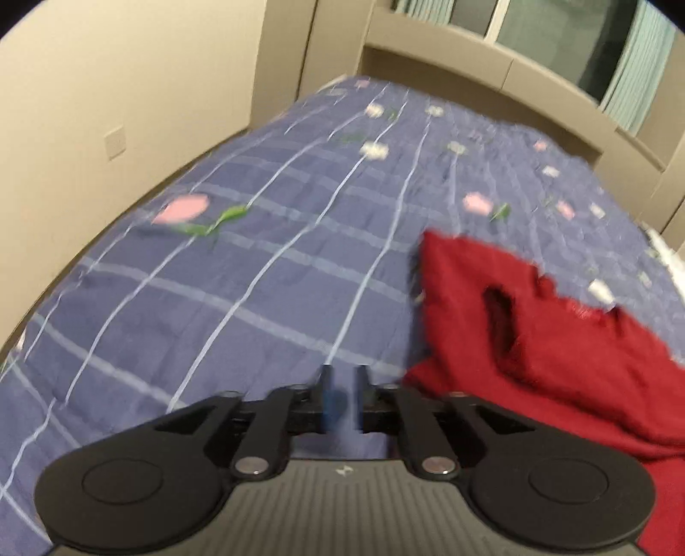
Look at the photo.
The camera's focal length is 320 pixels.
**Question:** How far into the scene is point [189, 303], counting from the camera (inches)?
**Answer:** 7.3 inches, roughly.

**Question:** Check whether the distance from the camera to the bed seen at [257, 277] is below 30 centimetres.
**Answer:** Yes.

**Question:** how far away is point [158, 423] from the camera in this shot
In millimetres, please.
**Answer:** I'd estimate 70 millimetres.

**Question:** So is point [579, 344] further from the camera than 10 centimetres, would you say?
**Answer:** Yes.

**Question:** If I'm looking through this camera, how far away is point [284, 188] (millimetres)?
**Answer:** About 302 millimetres.

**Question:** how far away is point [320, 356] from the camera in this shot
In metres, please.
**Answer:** 0.188 metres, roughly.

